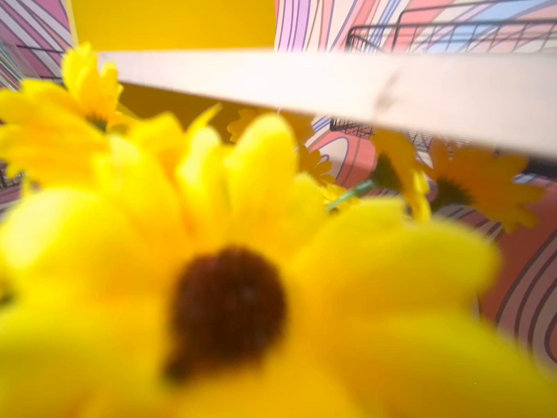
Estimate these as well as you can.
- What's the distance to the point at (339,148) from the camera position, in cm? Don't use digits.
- Forty-seven centimetres
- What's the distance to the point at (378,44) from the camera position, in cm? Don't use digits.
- Forty centimetres
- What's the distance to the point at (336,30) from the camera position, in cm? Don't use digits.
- Forty-three centimetres
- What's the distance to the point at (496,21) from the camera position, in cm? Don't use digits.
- Thirty-three centimetres
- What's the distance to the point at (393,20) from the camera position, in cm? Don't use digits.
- Thirty-eight centimetres
